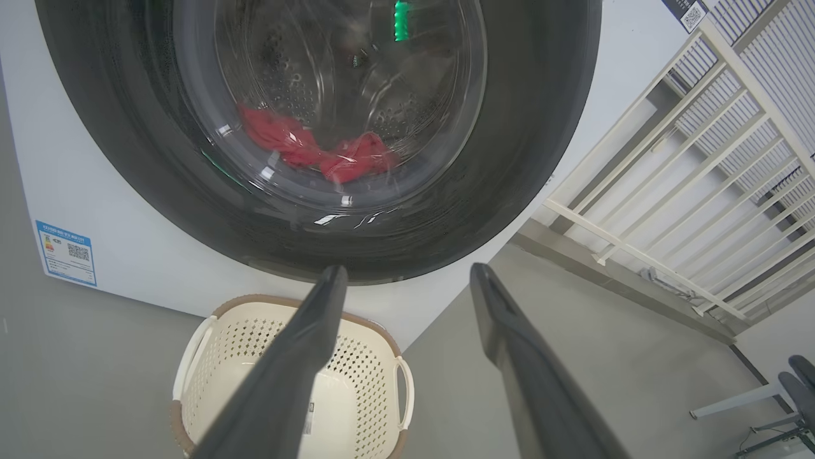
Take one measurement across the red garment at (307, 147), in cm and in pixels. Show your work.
Real size ≈ 19.9 cm
Edge pixels: (247, 134), (395, 166)
Apparent size = sqrt((395 - 247)^2 + (166 - 134)^2) = 151 px
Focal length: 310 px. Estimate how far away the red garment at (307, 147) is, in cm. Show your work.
Distance from the camera = focal length * real size / apparent size = 310 * 19.9 / 151 = 40.9 cm
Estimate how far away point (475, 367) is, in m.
0.807
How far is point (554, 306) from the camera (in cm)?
127.8
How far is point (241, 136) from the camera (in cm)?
38.1
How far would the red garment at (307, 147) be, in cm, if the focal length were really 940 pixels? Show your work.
Distance from the camera = focal length * real size / apparent size = 940 * 19.9 / 151 = 123.9 cm
